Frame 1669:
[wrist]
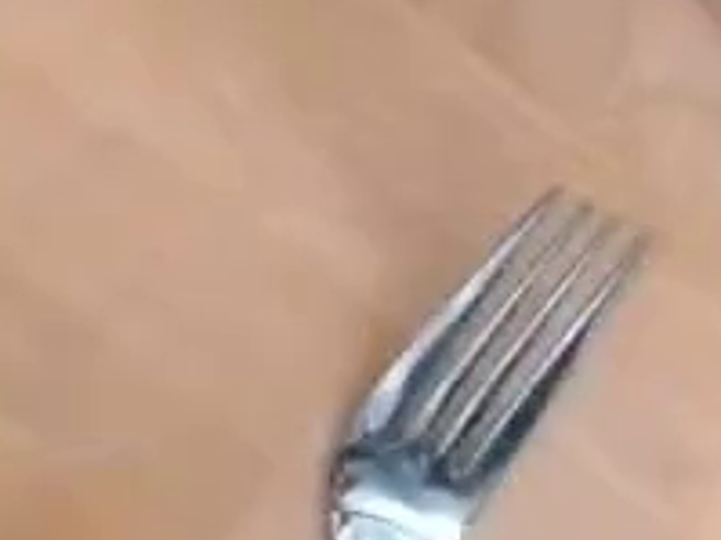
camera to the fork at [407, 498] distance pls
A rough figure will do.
186 mm.
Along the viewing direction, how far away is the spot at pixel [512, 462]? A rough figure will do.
192 mm.
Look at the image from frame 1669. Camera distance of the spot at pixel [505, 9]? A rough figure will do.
199 mm.
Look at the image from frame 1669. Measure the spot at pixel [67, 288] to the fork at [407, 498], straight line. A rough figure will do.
63 mm.
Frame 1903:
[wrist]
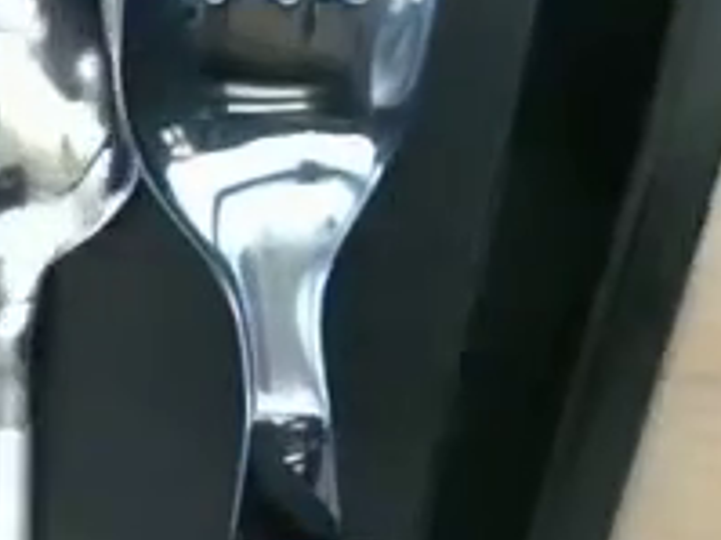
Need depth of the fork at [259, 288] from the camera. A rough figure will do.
96 mm.
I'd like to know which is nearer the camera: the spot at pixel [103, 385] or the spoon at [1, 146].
The spoon at [1, 146].
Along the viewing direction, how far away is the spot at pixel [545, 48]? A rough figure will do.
156 mm.
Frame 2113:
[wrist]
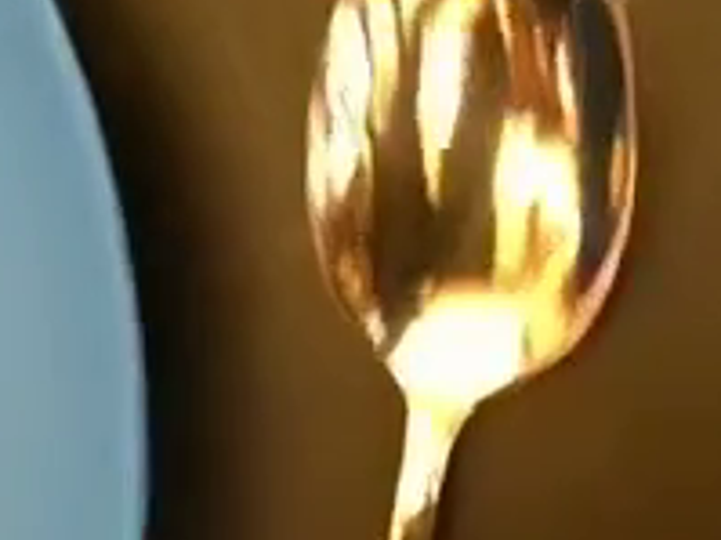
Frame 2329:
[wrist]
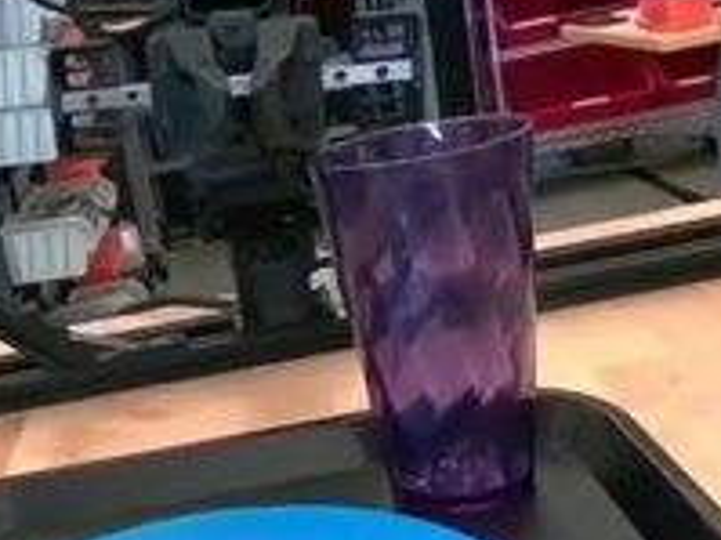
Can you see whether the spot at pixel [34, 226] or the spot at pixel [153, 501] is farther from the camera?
The spot at pixel [34, 226].
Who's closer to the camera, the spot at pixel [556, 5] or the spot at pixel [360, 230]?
The spot at pixel [360, 230].
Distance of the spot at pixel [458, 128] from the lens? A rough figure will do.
488 mm.
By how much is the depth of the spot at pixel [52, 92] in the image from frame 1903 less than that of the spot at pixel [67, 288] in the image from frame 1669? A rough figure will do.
46 mm.
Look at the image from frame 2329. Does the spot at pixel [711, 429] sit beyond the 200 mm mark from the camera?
Yes.
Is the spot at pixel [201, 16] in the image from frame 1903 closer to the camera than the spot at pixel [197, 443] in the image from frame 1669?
Yes.
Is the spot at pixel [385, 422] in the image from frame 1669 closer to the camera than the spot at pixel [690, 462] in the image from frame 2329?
Yes.
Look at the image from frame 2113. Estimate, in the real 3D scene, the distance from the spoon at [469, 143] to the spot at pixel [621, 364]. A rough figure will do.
31 mm.
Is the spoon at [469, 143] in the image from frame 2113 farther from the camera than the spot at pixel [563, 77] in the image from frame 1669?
No.
